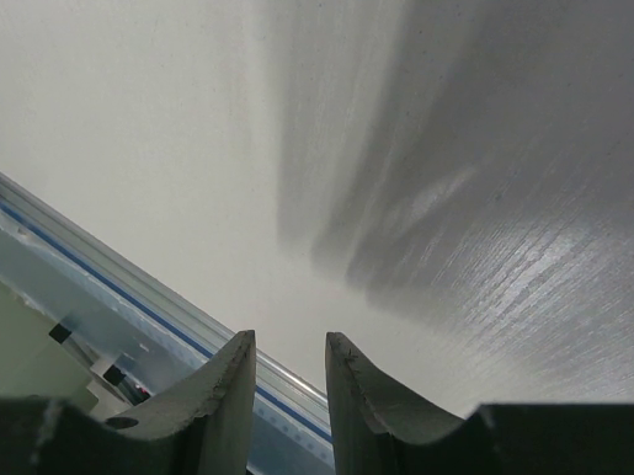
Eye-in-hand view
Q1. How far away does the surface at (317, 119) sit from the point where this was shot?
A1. 12.1 centimeters

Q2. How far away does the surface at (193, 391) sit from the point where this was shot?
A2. 9.1 centimeters

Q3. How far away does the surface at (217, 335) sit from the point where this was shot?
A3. 29.8 centimeters

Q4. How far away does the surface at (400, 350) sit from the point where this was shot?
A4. 18.0 centimeters

